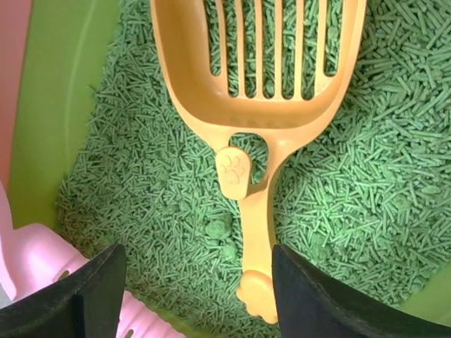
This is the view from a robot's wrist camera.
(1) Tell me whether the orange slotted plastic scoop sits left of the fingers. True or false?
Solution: False.
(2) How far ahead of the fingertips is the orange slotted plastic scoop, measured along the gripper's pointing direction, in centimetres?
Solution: 7.3
